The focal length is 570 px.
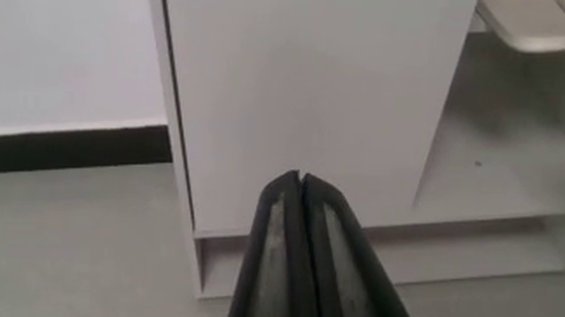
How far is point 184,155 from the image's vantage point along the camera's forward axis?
1.469 ft

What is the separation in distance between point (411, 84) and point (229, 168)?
154 mm

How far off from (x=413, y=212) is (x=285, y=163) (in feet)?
0.50

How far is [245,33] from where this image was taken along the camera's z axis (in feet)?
1.24

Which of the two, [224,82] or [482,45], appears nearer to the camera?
[224,82]

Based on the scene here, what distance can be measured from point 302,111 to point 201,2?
115mm

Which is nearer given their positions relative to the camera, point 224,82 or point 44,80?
point 224,82

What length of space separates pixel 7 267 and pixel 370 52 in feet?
1.54

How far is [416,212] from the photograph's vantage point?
1.788ft

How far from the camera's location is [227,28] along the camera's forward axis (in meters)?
0.37

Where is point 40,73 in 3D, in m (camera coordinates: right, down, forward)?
(-0.271, -0.095, 0.632)

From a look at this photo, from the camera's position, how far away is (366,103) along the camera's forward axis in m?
0.43

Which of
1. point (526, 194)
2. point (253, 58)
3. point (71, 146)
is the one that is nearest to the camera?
point (253, 58)

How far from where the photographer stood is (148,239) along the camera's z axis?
25.73 inches

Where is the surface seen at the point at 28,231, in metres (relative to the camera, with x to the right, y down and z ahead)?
(-0.302, 0.086, 0.651)

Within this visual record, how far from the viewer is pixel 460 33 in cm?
40.5

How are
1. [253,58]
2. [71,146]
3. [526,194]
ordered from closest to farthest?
1. [253,58]
2. [526,194]
3. [71,146]

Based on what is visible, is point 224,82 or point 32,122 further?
point 32,122

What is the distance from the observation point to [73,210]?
0.68 metres

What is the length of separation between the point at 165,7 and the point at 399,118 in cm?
19.7

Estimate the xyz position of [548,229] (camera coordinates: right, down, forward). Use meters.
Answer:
(0.311, 0.084, 0.675)

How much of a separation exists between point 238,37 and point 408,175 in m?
0.20

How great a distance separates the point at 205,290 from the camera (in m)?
0.59
